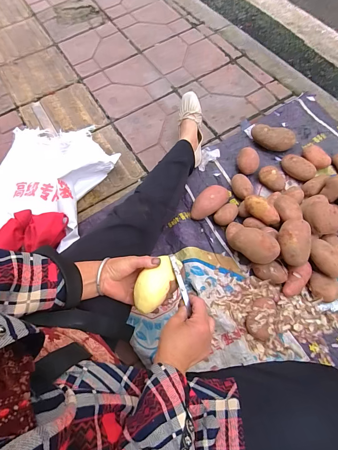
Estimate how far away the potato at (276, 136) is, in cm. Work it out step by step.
Opposite edges: (251, 134), (296, 141)
Actual size ≈ 16.2 cm
Size in pixels = √((296 - 251)² + (141 - 134)²) = 46 px
Focal length ≈ 270 px
Depth = focal length · actual size / size in pixels = 270 · 16.2 / 46 = 95.1 cm
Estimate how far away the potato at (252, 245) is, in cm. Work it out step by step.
Opposite edges: (229, 224), (277, 258)
Actual size ≈ 16.4 cm
Size in pixels = √((277 - 229)² + (258 - 224)²) = 59 px
Depth = focal length · actual size / size in pixels = 270 · 16.4 / 59 = 75.1 cm
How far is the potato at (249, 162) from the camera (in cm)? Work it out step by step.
Opposite edges: (247, 146), (247, 175)
Actual size ≈ 9.8 cm
Size in pixels = 175 - 146 = 29 px
Depth = focal length · actual size / size in pixels = 270 · 9.8 / 29 = 91.2 cm
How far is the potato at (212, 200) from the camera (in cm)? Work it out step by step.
Opposite edges: (191, 218), (226, 188)
Actual size ≈ 14.8 cm
Size in pixels = √((226 - 191)² + (218 - 188)²) = 46 px
Depth = focal length · actual size / size in pixels = 270 · 14.8 / 46 = 86.9 cm
